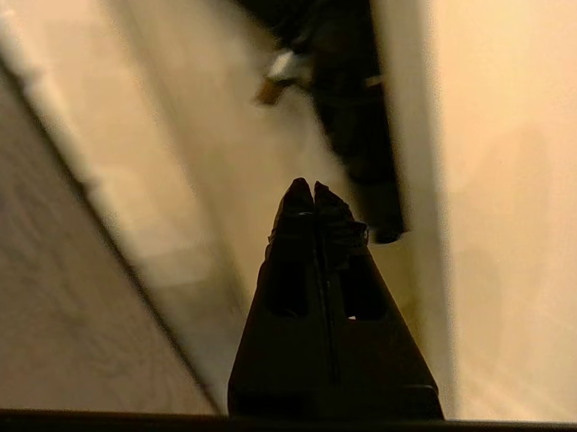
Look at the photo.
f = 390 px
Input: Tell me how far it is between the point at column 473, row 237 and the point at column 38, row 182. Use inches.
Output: 17.9 in
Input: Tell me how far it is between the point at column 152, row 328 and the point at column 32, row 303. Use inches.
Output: 6.4 in
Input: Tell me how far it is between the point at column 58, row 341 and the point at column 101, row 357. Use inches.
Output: 2.6 in
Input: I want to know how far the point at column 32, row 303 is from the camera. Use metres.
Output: 0.465 m
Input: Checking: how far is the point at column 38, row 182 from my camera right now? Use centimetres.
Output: 42.9 cm
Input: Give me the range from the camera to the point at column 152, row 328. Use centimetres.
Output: 56.2 cm
